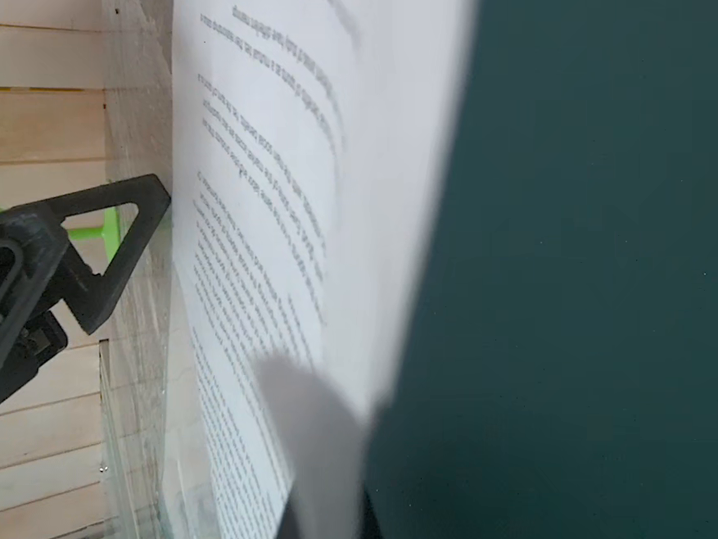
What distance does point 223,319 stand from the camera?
18.6 cm

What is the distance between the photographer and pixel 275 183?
12.7 cm

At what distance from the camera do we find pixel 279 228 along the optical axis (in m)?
0.128

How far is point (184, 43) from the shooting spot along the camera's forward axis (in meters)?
0.189

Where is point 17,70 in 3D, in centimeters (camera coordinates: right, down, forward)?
(-29.0, -15.7, 42.5)

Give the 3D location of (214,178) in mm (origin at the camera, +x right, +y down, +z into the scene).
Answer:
(-49, -29, 178)

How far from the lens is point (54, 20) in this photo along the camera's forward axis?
16.42 inches

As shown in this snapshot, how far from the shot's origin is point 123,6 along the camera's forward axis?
28.7cm

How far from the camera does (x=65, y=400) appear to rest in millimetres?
632

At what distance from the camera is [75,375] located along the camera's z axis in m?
0.620

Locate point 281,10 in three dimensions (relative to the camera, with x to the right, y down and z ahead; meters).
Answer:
(-0.017, -0.051, 0.108)

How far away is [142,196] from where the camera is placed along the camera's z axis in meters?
0.235
